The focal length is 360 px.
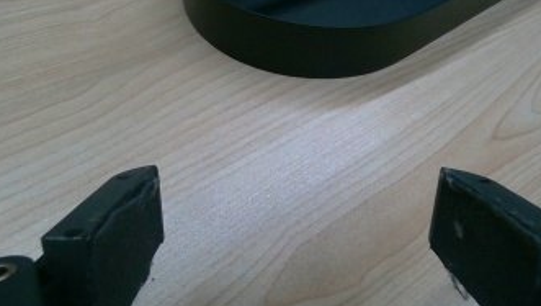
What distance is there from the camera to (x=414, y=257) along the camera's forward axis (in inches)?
5.12

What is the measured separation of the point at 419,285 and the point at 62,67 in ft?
0.613

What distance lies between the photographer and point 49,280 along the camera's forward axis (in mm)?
64

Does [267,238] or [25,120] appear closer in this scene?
[267,238]

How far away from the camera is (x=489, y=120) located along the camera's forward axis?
17.1 centimetres

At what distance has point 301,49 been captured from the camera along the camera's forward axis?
0.545 feet

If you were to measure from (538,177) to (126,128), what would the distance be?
181 millimetres

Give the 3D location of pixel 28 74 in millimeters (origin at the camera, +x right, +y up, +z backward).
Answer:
(-119, 38, -172)

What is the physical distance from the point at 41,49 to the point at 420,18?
0.624 feet

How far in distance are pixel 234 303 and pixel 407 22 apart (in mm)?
143

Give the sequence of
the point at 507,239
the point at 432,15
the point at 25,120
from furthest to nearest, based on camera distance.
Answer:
the point at 432,15
the point at 25,120
the point at 507,239

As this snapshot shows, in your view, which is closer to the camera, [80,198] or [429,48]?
[80,198]

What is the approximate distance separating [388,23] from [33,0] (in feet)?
0.648

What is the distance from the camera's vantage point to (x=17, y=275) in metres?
0.060

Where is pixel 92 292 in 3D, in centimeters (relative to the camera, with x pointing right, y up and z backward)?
(-3.4, -2.6, -6.5)

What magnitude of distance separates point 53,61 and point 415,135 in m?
0.181

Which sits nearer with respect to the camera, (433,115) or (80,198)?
(80,198)

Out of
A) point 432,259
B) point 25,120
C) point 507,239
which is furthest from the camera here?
point 25,120

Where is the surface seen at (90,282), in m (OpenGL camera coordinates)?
(-0.034, -0.024, -0.065)

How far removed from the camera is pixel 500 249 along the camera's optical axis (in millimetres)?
70

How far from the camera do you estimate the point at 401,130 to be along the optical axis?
0.164 meters

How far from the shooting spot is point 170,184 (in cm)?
14.2

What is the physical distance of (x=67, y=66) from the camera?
0.578ft
